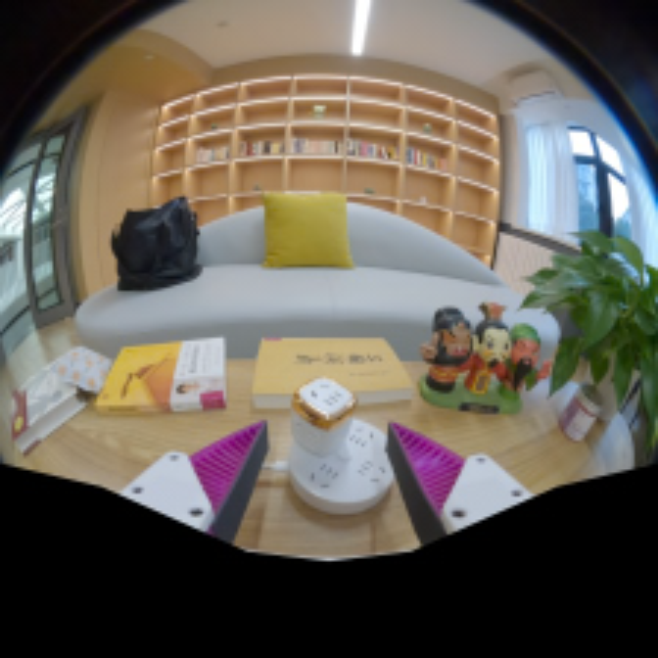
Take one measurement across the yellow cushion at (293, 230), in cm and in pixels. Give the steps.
Actual span ≈ 35.5 cm
Edges: (265, 230), (345, 230)
Span in the image = 345 - 265 = 80 px
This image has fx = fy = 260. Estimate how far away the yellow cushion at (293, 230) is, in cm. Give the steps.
Depth = focal length · actual span / span in the image = 260 · 35.5 / 80 = 115.4 cm
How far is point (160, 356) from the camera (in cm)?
33.2
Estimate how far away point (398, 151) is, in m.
2.093
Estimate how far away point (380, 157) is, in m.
2.141
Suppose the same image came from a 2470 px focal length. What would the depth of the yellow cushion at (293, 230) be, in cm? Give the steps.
Depth = focal length · actual span / span in the image = 2470 · 35.5 / 80 = 1096.1 cm
